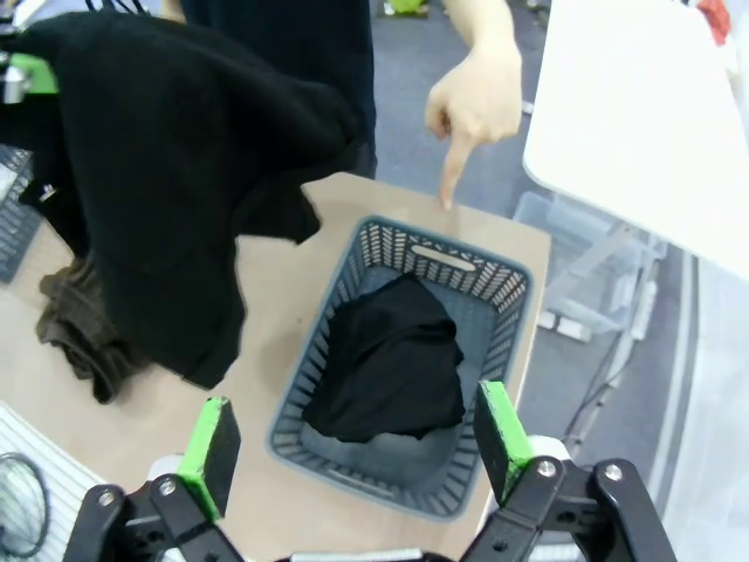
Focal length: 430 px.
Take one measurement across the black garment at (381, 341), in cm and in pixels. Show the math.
Real size ≈ 16.3 cm
Opposite edges: (380, 288), (383, 433)
Apparent size = √((383 − 380)² + (433 − 288)²) = 145 px
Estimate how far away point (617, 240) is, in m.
0.901
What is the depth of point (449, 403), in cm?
46.1
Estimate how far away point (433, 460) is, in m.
0.523
